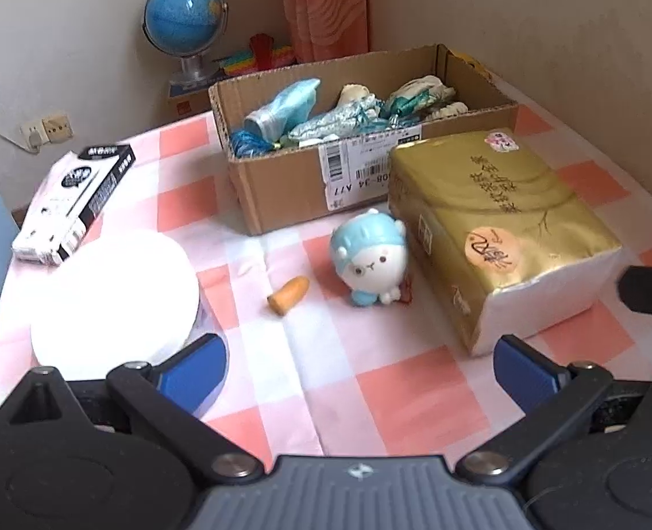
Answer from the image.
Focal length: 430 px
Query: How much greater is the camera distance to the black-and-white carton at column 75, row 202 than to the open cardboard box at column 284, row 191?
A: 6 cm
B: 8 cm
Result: A
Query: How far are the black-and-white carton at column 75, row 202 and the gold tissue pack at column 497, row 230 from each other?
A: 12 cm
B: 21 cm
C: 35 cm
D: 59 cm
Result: C
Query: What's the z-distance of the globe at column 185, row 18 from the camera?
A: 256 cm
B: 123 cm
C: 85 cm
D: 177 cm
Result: C
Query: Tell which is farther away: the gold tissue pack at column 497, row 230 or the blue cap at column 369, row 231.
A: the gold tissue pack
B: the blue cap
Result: B
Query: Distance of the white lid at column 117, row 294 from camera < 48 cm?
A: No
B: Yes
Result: B
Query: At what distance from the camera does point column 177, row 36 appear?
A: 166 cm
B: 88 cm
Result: B
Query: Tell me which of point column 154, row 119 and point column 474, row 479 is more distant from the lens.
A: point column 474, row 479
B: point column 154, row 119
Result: B
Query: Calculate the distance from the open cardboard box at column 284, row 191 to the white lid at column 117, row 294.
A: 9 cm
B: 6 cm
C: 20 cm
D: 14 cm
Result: D
